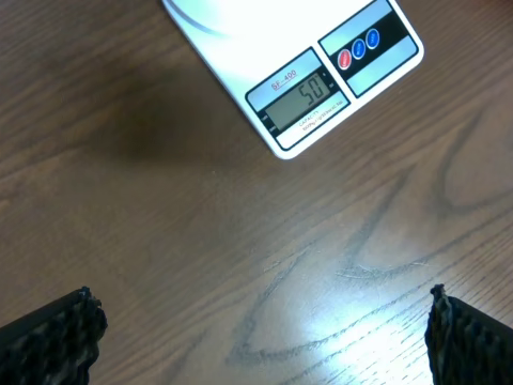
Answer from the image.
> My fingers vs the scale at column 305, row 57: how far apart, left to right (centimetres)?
right 2.9 centimeters
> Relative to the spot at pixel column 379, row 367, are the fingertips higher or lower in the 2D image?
higher
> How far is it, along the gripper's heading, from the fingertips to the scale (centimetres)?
about 22.0 centimeters
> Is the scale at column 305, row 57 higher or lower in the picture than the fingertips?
higher
